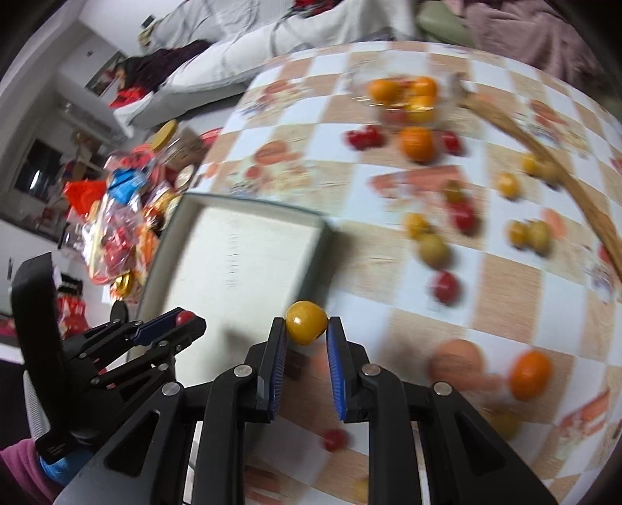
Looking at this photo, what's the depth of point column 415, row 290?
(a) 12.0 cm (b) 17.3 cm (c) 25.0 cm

(b)

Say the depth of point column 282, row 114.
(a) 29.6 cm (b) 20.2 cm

(a)

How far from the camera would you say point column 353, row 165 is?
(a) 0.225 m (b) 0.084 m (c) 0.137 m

(a)

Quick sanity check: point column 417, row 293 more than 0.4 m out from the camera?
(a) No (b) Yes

(a)

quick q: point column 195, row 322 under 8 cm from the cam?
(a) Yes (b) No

(b)

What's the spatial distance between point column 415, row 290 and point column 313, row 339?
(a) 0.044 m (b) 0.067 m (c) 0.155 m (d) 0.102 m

(d)

